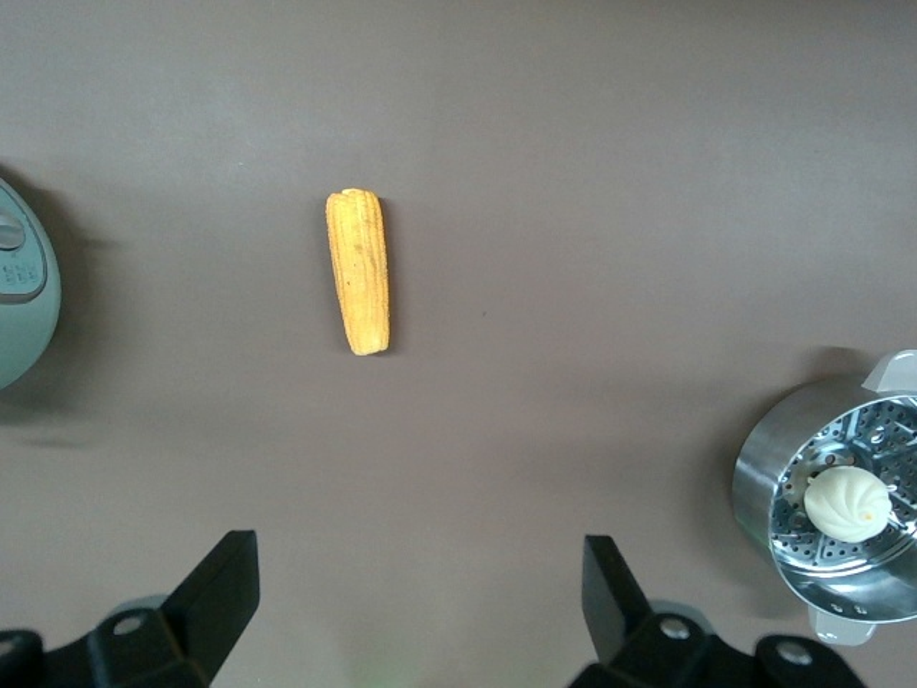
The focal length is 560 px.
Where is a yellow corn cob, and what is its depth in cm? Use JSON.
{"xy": [351, 211], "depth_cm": 50.3}
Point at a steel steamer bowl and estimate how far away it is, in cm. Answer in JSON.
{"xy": [838, 572], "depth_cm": 61.3}
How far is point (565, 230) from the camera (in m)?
0.55
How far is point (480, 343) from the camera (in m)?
0.57
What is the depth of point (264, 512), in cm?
61.4
